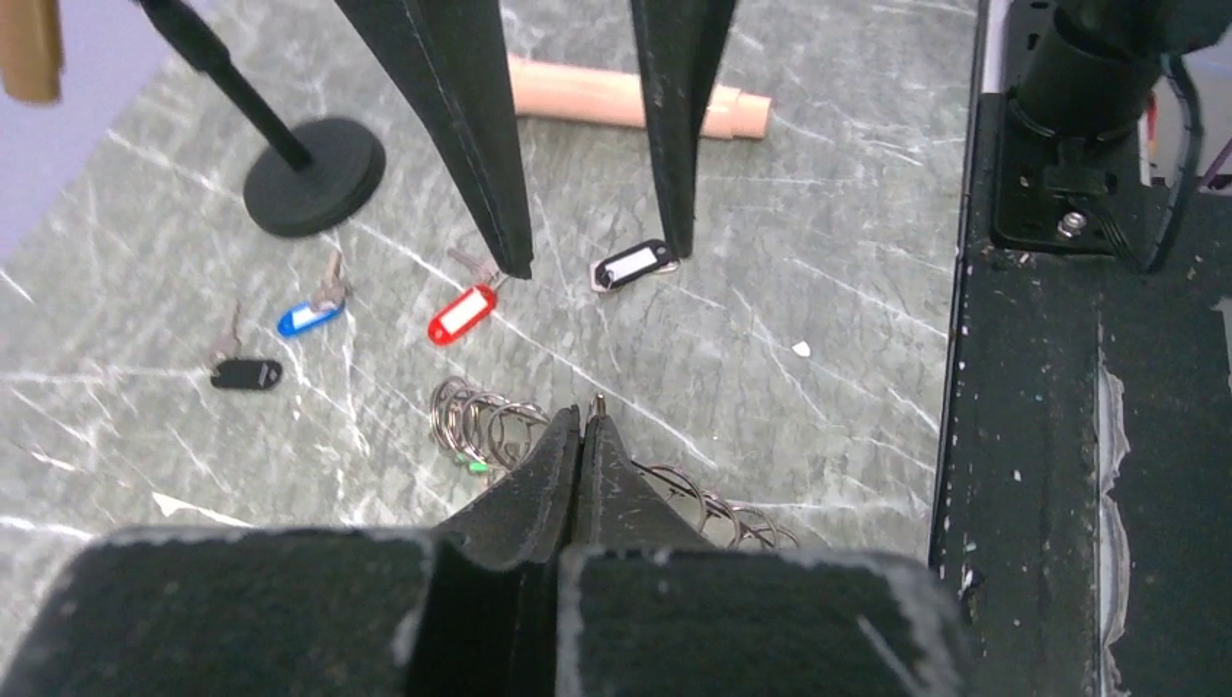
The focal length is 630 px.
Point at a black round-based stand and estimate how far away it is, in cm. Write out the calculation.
Pixel: (301, 199)
Edge pixels: (254, 221), (373, 135)
Size in the image = √((373 - 254)² + (221 - 135)²) = 147 px
Real size ≈ 10.7 cm
Distance from the camera = focal length · real size / size in the image = 630 · 10.7 / 147 = 45.9 cm
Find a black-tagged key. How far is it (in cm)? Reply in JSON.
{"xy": [241, 373], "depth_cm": 40.6}
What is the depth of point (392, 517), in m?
0.35
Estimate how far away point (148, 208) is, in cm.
50.8
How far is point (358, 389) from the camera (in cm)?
38.9
